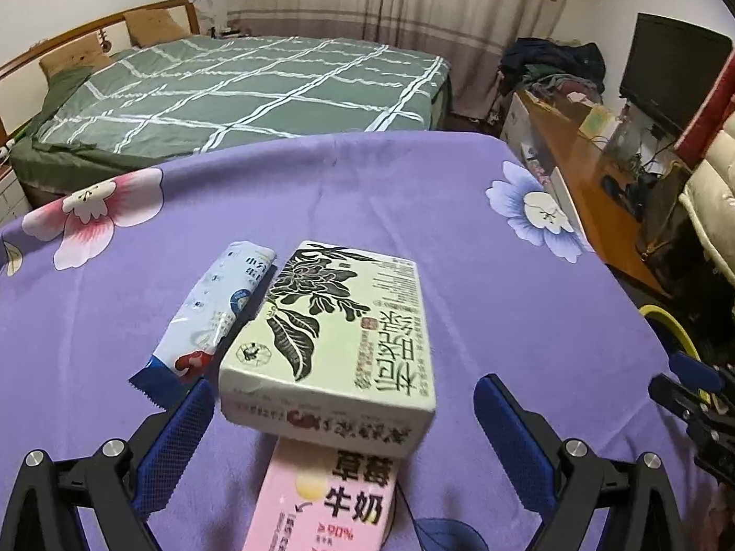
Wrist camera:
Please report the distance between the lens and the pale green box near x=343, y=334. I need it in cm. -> Roughly 11.8 cm.
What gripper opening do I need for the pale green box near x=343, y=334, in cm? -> Roughly 7.0 cm.
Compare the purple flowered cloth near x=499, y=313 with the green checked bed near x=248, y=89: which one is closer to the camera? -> The purple flowered cloth.
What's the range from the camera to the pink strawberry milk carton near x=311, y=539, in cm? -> Roughly 9.0 cm.
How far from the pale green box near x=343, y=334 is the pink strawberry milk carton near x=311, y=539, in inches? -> Roughly 3.1 in.
